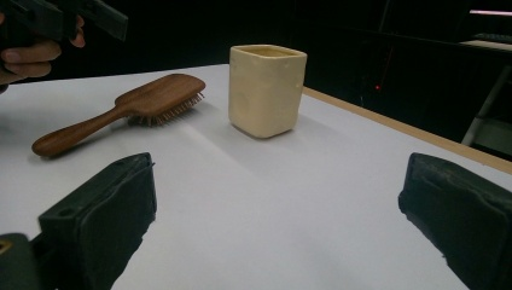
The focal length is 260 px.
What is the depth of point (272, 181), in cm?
27.8
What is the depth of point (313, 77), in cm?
172.5
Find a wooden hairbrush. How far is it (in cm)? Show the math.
Location: (123, 109)
Edges: (36, 154), (204, 82)
Size in pixels = sqrt((204 - 36)^2 + (154 - 82)^2) = 183 px
Real size: about 22.9 cm
Distance = focal length * real size / size in pixels = 260 * 22.9 / 183 = 32.5 cm
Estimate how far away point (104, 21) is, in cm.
27.0
